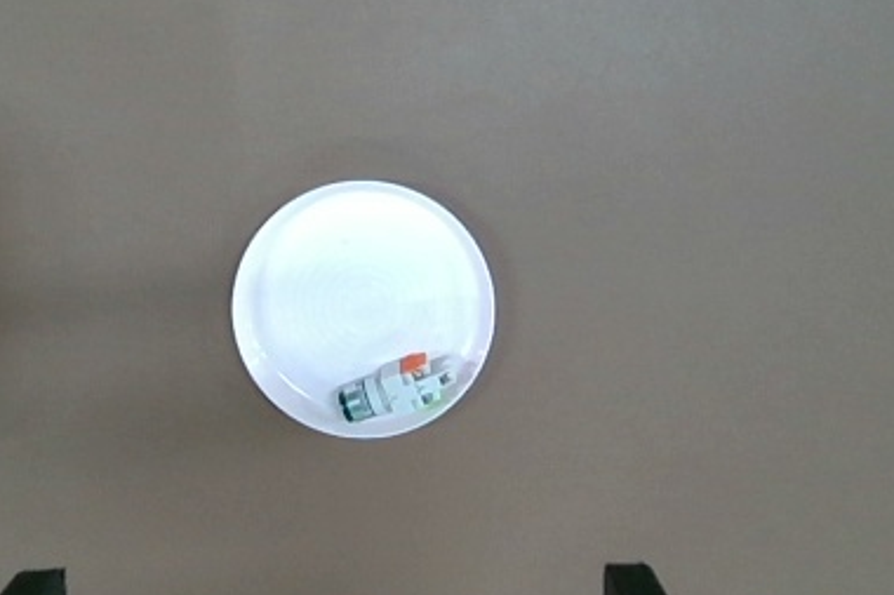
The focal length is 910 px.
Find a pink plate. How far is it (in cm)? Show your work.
Pixel: (321, 273)
Endpoints: (231, 310), (495, 310)
Size in the image = 495 − 231 = 264 px
Real size ≈ 18.6 cm
Distance = focal length × real size / size in the image = 910 × 18.6 / 264 = 64.1 cm
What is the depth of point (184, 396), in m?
0.670
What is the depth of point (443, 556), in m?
0.683
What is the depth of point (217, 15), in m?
0.632
